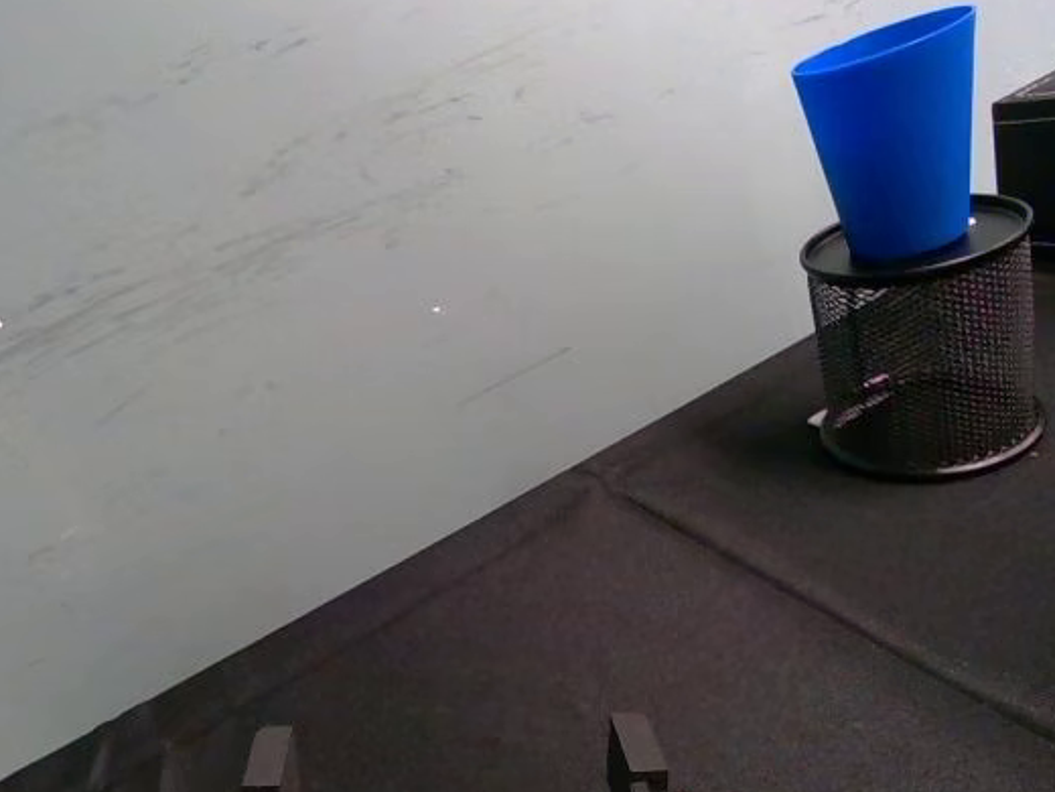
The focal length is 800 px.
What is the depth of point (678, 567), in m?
0.355
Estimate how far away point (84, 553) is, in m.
0.668
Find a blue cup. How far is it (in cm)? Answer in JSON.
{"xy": [885, 94], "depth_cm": 29.3}
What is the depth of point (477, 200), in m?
0.679
